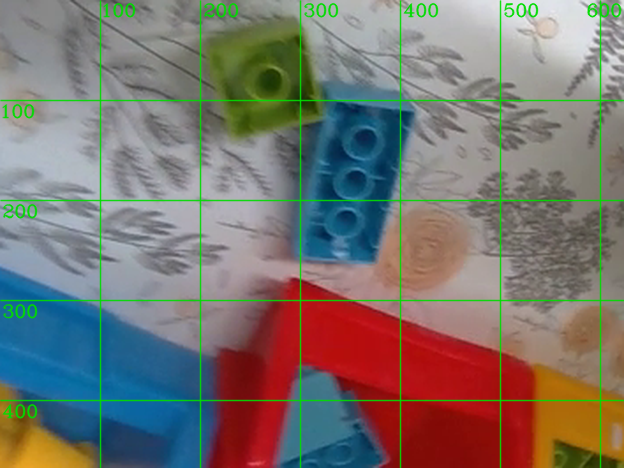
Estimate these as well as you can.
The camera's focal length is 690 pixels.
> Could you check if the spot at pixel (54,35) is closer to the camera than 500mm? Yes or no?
Yes.
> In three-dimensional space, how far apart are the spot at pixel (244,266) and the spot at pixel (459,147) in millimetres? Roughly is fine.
Approximately 98mm.
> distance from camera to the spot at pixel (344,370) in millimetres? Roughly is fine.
Close to 257mm.
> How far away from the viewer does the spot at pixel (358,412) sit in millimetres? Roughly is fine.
307mm from the camera.
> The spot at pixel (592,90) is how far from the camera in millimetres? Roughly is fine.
I'd say 266mm.
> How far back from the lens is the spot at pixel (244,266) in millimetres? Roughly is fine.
About 281mm from the camera.
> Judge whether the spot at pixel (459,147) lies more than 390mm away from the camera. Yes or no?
No.
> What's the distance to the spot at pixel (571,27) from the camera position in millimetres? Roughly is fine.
The spot at pixel (571,27) sits about 251mm away.
